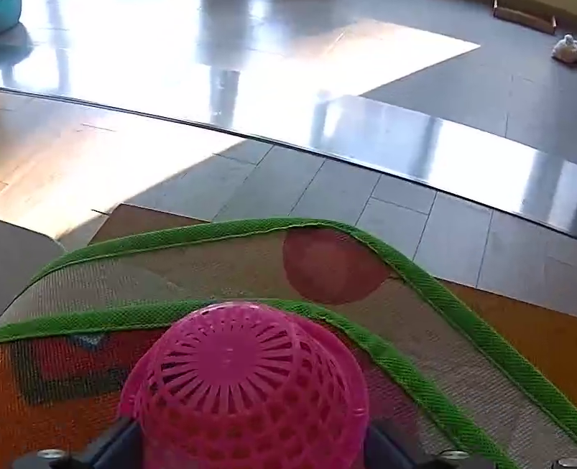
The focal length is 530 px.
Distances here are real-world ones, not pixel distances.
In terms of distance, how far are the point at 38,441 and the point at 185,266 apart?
9.7 cm

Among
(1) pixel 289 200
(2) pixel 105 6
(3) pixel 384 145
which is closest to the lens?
(1) pixel 289 200

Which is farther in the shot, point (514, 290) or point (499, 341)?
point (514, 290)

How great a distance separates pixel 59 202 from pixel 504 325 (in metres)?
1.07

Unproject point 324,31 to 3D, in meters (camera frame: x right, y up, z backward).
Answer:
(0.133, 0.722, -1.811)

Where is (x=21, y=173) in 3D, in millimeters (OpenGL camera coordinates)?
(-642, 163, -1184)

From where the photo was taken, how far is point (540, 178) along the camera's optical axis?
1.22 metres

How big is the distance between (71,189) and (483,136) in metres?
1.03

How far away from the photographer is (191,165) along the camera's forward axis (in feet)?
3.91

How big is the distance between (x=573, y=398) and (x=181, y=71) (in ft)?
5.10

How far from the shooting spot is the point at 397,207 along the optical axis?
1098mm

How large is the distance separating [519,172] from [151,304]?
4.001 ft

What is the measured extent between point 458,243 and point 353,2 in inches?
55.03

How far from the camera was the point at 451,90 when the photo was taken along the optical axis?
152.9 centimetres

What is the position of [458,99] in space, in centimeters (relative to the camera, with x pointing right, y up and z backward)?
(50.0, 40.5, -149.4)

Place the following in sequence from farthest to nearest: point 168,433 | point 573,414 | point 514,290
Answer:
1. point 514,290
2. point 573,414
3. point 168,433

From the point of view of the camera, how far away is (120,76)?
5.111ft

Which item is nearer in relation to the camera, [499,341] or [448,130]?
[499,341]

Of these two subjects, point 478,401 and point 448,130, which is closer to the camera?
point 478,401

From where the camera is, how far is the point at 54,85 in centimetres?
153.2

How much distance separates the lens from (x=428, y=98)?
1.49 meters

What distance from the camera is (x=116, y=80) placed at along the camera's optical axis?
60.57 inches

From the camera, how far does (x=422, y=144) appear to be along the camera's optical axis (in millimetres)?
1293
